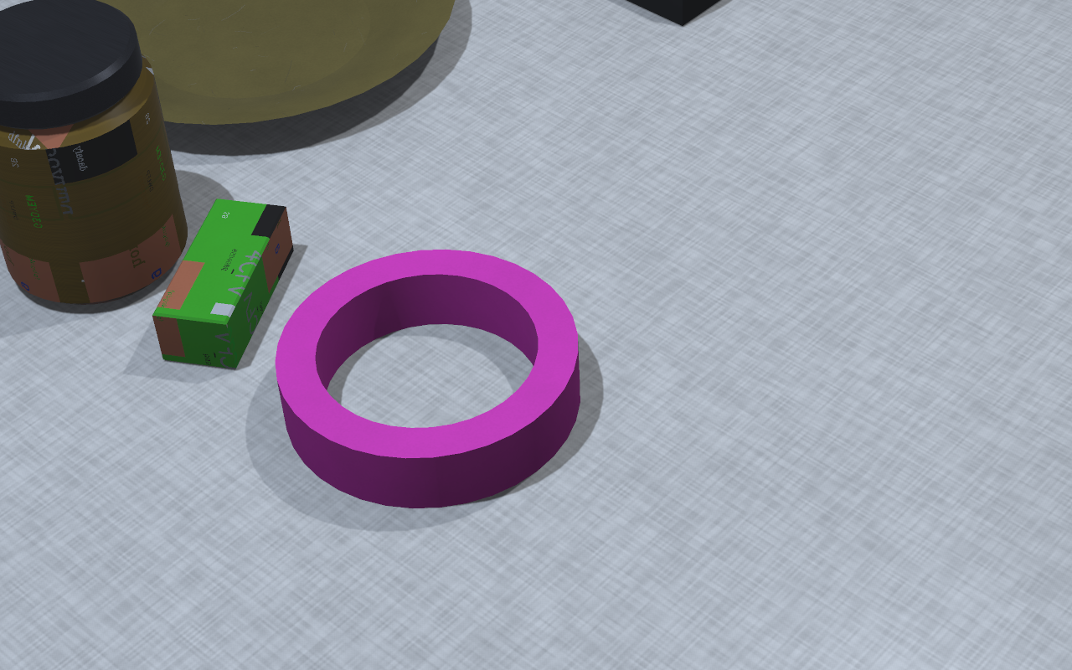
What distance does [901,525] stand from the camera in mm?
617

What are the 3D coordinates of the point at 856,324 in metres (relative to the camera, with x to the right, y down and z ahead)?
(0.115, -0.004, 0.687)

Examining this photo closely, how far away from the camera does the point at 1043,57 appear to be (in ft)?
2.627

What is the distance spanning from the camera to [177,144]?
0.784 m

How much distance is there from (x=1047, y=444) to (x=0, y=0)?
509mm

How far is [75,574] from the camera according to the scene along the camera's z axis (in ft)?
2.027

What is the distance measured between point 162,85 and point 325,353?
7.71 inches

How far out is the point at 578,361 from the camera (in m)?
0.650

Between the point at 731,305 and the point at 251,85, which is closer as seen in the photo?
the point at 731,305

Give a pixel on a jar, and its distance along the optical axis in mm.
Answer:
(83, 156), 663 mm

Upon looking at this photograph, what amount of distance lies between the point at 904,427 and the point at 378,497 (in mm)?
178

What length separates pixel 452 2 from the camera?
0.817 m

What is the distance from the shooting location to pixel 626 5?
2.768ft

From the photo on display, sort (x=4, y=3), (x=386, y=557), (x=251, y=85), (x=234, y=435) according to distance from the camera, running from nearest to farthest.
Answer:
(x=386, y=557) → (x=234, y=435) → (x=251, y=85) → (x=4, y=3)

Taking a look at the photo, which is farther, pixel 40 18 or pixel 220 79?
pixel 220 79

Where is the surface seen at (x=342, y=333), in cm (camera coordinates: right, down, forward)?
(-6.8, 0.0, 67.7)

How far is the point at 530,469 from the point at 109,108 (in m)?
0.193

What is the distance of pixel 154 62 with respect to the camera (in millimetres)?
821
